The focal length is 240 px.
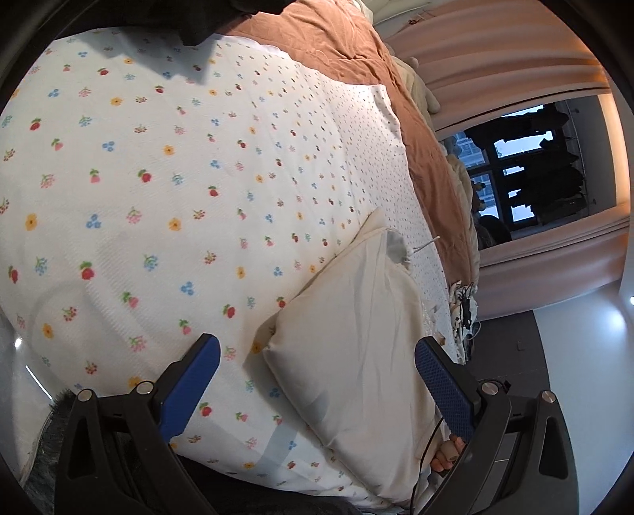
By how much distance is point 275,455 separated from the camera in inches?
4.67

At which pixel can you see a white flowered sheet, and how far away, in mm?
[159,178], 97 mm

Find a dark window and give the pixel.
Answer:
(512, 170)

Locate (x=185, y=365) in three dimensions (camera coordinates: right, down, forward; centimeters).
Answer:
(-4.9, 3.6, 7.8)

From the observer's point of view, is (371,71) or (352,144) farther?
(371,71)

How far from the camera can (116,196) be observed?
77mm

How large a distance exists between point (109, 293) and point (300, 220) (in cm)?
14.9

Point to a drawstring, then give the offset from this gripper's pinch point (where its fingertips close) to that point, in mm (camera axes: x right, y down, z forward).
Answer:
(420, 248), offset (281, -91, 477)

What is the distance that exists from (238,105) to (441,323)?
28.96 inches

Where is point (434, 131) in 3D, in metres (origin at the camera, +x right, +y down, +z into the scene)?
(0.677, -0.784, 1.110)

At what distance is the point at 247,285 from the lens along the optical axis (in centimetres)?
13.6

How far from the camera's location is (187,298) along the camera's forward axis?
0.103 m

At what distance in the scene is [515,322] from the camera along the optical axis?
158.5 centimetres

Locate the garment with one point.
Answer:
[357,317]

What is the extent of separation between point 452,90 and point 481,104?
0.668 ft

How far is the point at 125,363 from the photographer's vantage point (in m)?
0.070

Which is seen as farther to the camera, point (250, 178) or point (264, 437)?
point (250, 178)

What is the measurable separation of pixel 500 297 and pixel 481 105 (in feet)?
4.783

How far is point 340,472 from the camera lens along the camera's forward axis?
16.0 centimetres

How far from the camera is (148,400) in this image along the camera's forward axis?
0.182ft
